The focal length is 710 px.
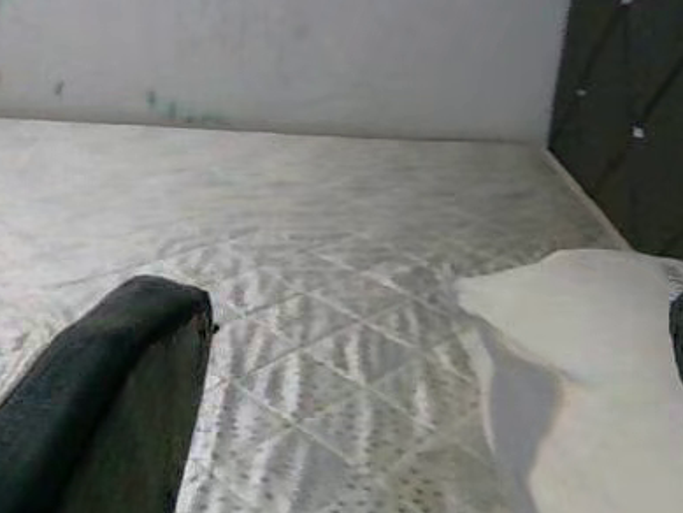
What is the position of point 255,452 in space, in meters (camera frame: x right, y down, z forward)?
(-0.076, 0.176, 0.652)

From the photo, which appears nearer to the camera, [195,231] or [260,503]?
[260,503]

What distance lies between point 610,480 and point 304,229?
2.254ft

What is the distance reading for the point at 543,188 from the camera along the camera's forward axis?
4.155 ft

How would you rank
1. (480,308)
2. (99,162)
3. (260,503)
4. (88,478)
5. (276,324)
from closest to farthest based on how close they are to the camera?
(88,478), (260,503), (480,308), (276,324), (99,162)

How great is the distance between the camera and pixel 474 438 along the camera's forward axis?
684mm

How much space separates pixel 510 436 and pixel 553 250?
1.768ft

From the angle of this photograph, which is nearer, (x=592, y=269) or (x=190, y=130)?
(x=592, y=269)

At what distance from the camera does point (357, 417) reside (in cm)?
70.1

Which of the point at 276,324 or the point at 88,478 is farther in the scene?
the point at 276,324

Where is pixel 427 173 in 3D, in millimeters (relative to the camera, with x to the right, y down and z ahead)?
(160, -154, 1317)

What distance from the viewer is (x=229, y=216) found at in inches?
43.51

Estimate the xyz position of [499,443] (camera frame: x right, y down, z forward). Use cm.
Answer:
(13.5, 15.9, 60.1)

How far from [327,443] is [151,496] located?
1.969ft

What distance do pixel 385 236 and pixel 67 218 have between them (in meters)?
0.465

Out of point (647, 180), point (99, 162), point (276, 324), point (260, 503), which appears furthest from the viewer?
point (99, 162)

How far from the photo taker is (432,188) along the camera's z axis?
1248 mm

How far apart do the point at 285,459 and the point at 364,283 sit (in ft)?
1.102

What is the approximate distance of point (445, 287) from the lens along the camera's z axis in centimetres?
93.9

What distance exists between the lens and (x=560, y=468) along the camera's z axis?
1.602ft

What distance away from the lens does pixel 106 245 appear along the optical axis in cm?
100.2

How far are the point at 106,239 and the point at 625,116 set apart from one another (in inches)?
31.59

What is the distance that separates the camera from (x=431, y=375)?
0.769 m
